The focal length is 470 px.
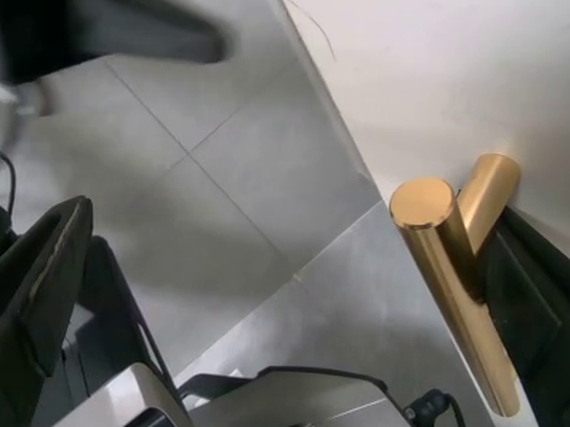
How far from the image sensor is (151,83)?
2.416 ft

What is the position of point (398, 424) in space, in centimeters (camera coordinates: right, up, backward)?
(14.5, -27.4, -61.5)

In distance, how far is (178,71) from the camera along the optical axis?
752mm

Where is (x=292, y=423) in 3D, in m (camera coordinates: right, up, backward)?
(0.010, -0.288, -0.637)

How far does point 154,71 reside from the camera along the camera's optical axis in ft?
2.40

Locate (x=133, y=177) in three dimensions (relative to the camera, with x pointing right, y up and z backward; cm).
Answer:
(-26.7, 6.4, -80.2)

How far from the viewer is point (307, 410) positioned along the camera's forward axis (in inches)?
25.26

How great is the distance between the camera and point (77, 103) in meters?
0.69

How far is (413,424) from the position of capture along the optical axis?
0.62 meters

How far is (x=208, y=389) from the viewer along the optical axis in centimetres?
72.6

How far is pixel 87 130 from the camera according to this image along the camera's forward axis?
2.367 ft

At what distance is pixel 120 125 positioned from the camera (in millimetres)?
745
